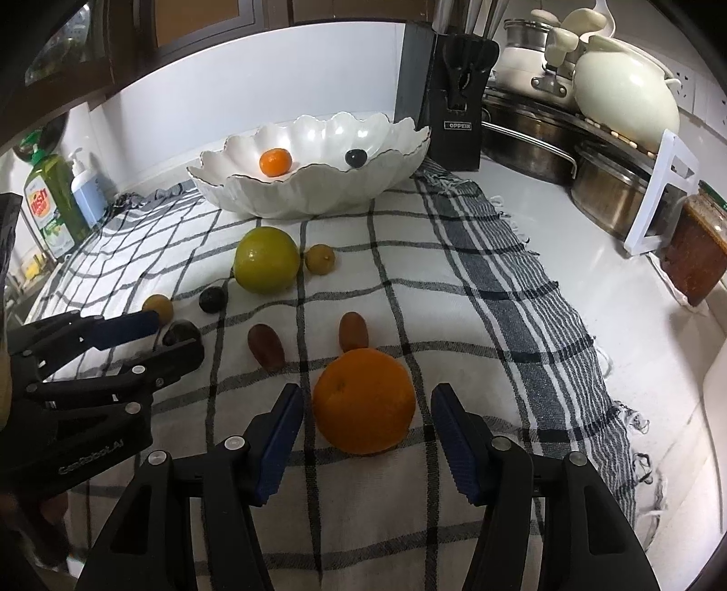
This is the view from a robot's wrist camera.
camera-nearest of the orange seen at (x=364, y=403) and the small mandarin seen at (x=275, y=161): the orange
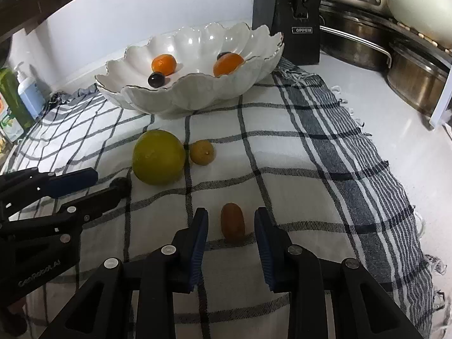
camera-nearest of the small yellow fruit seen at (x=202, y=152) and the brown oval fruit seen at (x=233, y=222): the brown oval fruit
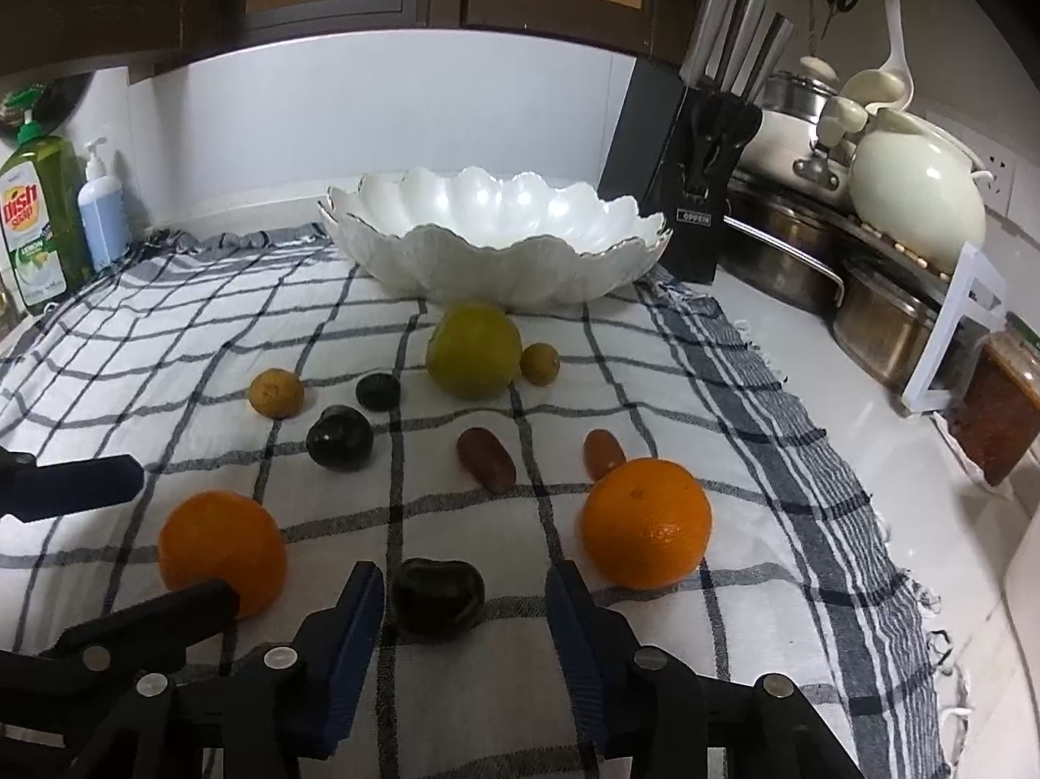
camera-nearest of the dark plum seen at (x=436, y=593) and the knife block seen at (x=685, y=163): the dark plum
